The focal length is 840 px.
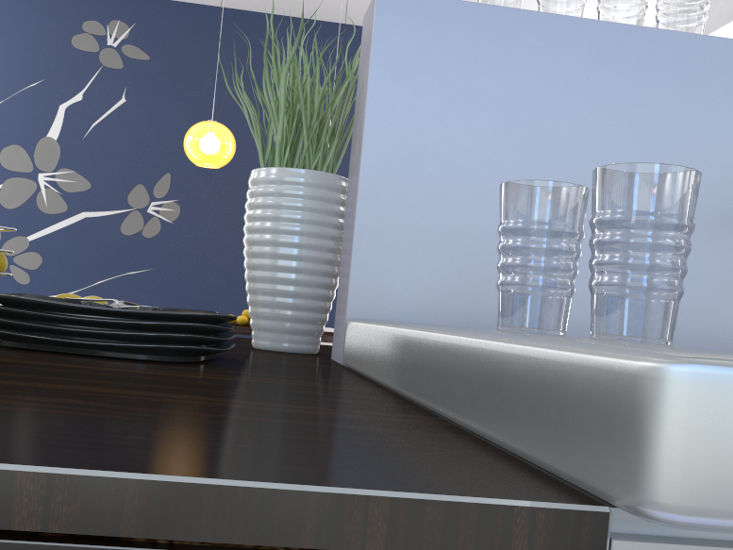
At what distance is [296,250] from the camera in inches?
43.6

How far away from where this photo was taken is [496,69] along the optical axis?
1.02m

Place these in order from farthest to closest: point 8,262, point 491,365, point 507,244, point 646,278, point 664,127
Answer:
point 8,262
point 664,127
point 507,244
point 646,278
point 491,365

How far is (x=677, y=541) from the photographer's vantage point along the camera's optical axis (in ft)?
0.95

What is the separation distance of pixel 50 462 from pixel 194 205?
714 cm

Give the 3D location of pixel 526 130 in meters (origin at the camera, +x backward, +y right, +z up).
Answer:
(-1.03, 0.19, 0.17)

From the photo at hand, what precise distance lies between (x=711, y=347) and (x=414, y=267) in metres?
0.39

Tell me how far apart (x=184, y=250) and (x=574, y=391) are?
7082mm

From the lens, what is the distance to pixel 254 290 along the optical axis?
113 cm

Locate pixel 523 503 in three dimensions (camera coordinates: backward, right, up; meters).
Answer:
(-0.28, 0.05, -0.08)

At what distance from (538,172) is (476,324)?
199 mm

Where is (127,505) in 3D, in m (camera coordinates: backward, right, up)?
(-0.26, -0.08, -0.07)

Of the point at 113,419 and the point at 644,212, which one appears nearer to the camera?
the point at 113,419

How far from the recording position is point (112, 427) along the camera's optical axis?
345 mm

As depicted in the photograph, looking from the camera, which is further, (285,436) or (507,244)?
(507,244)

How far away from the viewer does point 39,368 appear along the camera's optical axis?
57 centimetres

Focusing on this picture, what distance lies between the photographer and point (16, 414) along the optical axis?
354mm

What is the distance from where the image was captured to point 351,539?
270 mm

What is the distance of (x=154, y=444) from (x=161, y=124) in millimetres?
7235

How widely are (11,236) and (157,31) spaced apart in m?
2.15

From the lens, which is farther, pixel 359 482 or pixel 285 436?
pixel 285 436

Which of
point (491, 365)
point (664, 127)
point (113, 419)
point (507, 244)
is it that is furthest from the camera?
point (664, 127)

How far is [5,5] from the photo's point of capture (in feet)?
23.1
